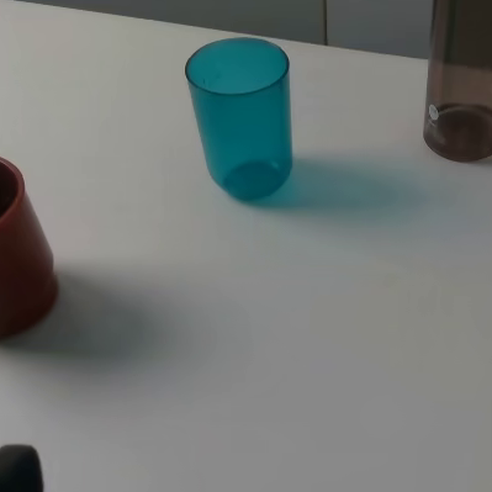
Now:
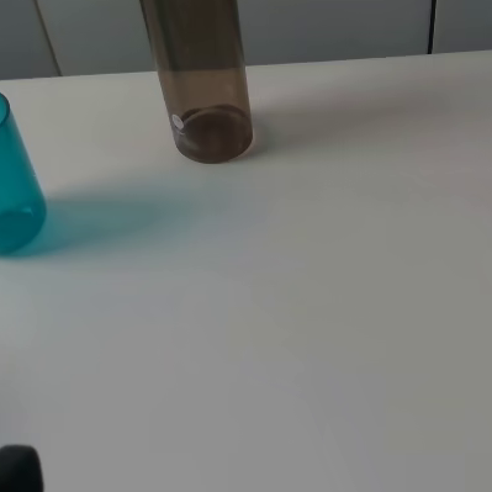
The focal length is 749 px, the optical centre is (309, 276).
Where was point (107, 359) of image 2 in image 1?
[312, 320]
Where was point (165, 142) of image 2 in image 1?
[413, 130]
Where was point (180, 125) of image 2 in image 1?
[434, 116]
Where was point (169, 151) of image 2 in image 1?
[415, 139]
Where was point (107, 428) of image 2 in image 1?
[298, 383]
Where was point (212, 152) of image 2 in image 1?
[457, 149]
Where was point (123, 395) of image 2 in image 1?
[319, 357]
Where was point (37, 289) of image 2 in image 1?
[265, 238]
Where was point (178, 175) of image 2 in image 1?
[417, 164]
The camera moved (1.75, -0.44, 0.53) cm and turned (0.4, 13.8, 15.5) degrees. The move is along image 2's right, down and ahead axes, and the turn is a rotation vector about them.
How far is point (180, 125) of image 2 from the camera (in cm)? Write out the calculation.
Match in image 1: (434, 116)
Lens distortion: small
With the camera's turn undone = (434, 116) rotated by (-0.4, -13.8, -15.5) degrees = (208, 119)
Shift in x = 208 - 180 = 28 px
Pixels from centre = 208 - 309 = -101 px
Depth = (focal length * move right - pixels from centre * move ahead) / shift = (749 * 1.75 - (-101) * 0.53) / 28 = (1310.75 - (-53.53)) / 28 = 1364.28 / 28 = 48.7 cm
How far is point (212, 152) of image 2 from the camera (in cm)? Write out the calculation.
Match in image 1: (457, 149)
Lens distortion: small
With the camera's turn undone = (457, 149) rotated by (-0.4, -13.8, -15.5) degrees = (239, 146)
Shift in x = 239 - 212 = 27 px
Pixels from centre = 239 - 309 = -70 px
Depth = (focal length * move right - pixels from centre * move ahead) / shift = (749 * 1.75 - (-70) * 0.53) / 27 = (1310.75 - (-37.1)) / 27 = 1347.85 / 27 = 49.9 cm
